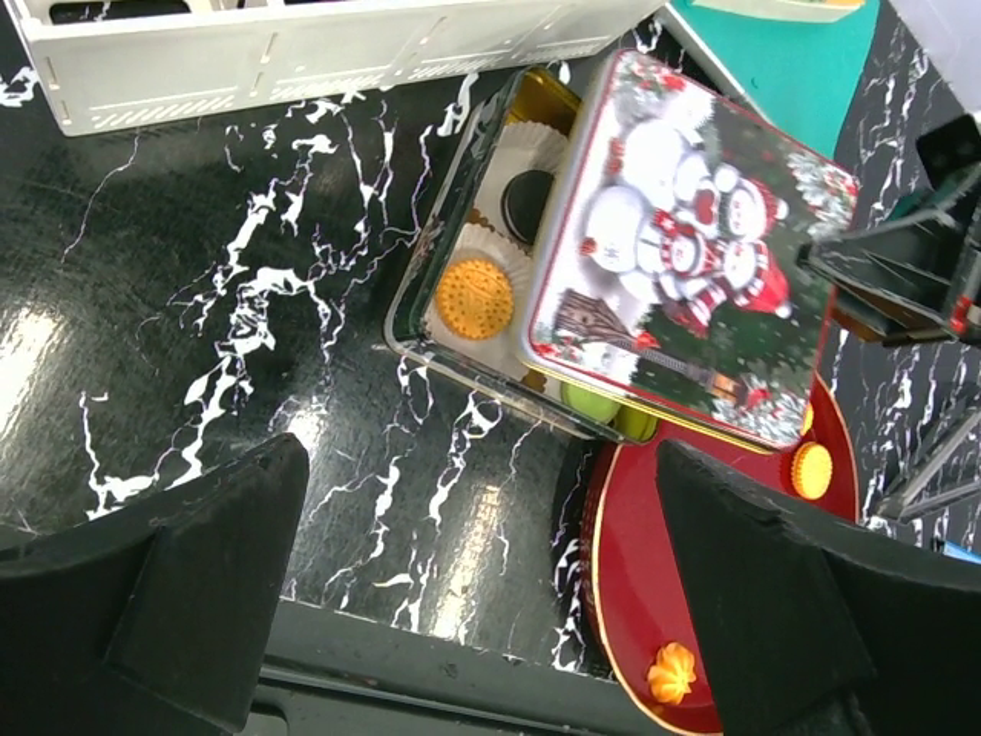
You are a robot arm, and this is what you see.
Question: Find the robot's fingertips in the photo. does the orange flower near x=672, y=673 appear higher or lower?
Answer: The orange flower near x=672, y=673 is lower in the photo.

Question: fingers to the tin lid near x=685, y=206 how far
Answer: The distance separating the tin lid near x=685, y=206 from the fingertips is 8.3 inches.

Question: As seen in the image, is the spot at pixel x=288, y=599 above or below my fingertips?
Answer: The spot at pixel x=288, y=599 appears below the fingertips in the image.

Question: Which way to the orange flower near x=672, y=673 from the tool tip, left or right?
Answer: From the hand's current position, the orange flower near x=672, y=673 is to the right.

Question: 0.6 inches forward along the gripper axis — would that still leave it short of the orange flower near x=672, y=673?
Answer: yep

